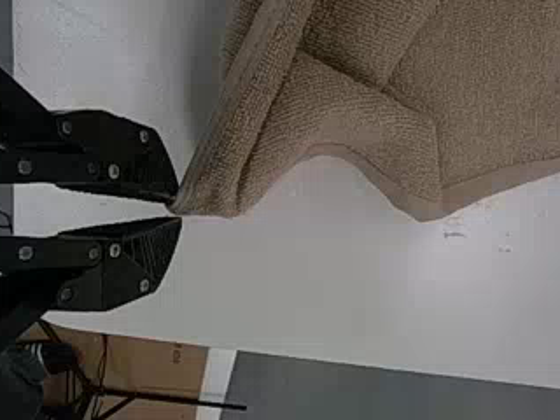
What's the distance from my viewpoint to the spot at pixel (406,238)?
265 mm

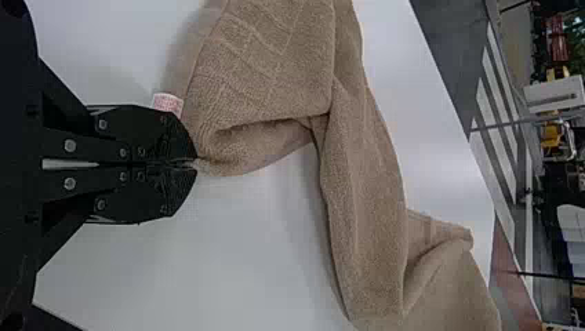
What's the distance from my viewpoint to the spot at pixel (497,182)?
3718 mm

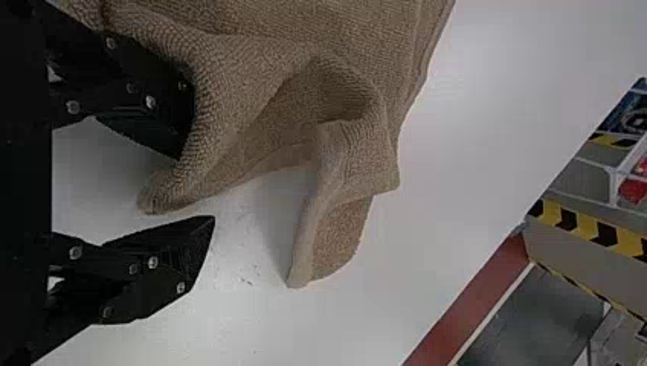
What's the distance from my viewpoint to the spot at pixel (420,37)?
239 mm

